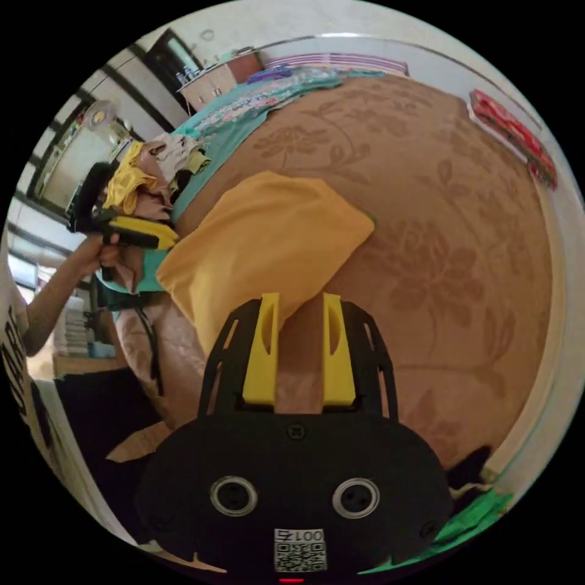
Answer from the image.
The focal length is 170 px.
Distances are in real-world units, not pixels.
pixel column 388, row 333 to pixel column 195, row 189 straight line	24.0 inches
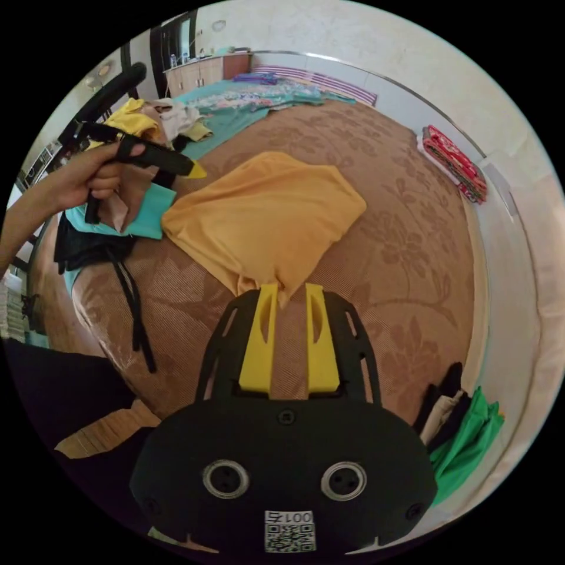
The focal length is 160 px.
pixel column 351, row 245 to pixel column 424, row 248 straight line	10.3 inches
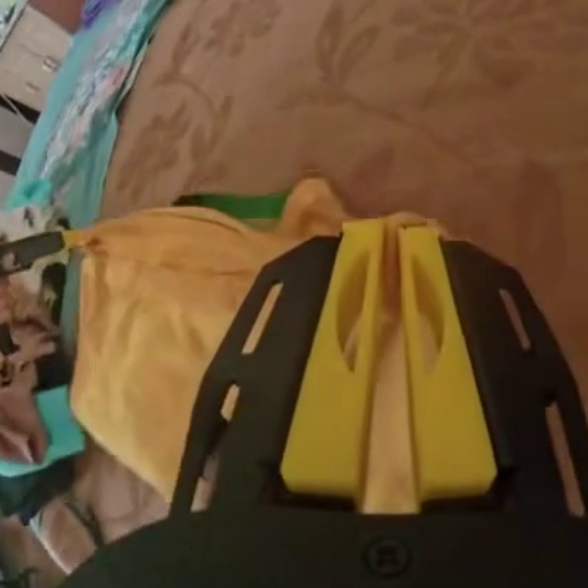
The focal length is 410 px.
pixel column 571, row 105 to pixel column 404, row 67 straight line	7.5 inches
